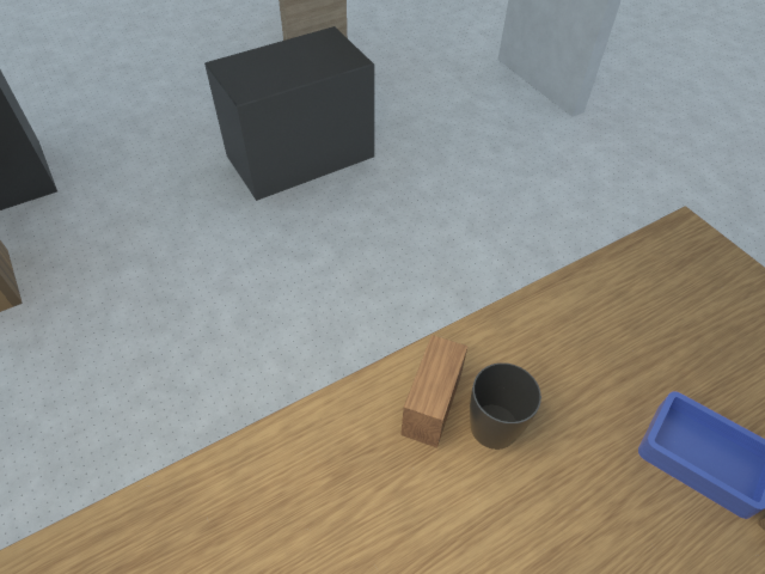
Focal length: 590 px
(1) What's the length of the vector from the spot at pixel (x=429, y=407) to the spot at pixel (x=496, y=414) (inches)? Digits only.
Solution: 5.6
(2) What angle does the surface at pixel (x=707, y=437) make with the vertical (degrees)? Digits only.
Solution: 89
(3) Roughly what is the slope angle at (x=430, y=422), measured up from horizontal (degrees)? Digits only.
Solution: 89
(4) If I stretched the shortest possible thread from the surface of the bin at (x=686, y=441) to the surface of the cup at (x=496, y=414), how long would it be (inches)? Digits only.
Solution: 6.4
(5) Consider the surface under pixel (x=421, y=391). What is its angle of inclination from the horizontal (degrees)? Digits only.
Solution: 0
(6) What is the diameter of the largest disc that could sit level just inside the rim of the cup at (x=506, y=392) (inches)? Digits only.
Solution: 3.4
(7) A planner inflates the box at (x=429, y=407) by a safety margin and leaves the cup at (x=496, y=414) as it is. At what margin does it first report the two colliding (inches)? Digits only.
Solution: 0.9
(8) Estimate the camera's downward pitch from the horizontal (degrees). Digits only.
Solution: 51
